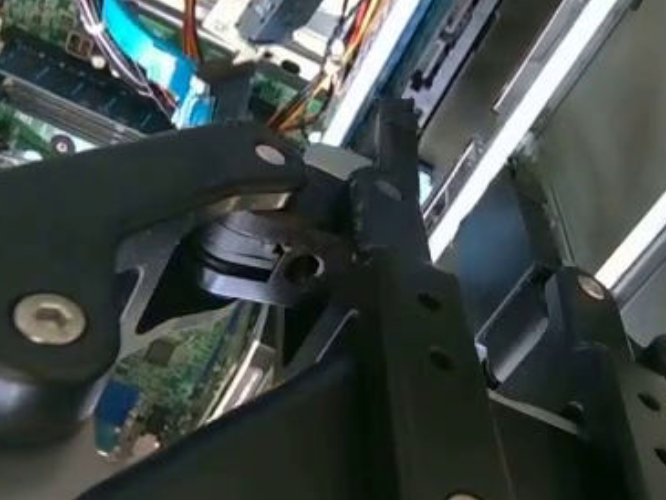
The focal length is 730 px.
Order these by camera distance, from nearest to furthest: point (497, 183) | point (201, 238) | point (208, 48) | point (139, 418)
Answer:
point (201, 238)
point (497, 183)
point (208, 48)
point (139, 418)

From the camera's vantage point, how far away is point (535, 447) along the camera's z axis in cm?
8.5

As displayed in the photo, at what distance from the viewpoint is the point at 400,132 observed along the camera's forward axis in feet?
0.458

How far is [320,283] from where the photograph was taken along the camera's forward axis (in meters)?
0.110

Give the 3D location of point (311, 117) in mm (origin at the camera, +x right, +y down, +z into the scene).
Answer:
(-8, -51, 281)

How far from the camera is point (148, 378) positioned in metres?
0.445

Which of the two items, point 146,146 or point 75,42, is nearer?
point 146,146

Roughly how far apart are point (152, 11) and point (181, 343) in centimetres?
19.0

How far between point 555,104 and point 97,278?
29.1 cm

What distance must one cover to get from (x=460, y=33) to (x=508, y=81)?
1.7 centimetres

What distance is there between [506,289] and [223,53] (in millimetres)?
189

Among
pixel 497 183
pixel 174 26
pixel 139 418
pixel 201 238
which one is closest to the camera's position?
pixel 201 238

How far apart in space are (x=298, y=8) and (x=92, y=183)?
0.071 m

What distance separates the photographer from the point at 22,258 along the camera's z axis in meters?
0.074

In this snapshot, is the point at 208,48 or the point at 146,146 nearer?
the point at 146,146

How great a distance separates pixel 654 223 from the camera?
0.573 feet

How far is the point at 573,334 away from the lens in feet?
0.350

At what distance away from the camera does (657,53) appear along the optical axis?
0.250 m

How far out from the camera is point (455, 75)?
175 millimetres

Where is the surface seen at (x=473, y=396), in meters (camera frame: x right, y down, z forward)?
(0.015, 0.016, 0.078)

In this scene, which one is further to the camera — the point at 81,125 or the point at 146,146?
the point at 81,125

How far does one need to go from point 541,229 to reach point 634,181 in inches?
4.70

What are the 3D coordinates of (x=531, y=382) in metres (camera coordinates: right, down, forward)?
(0.031, 0.021, 0.112)
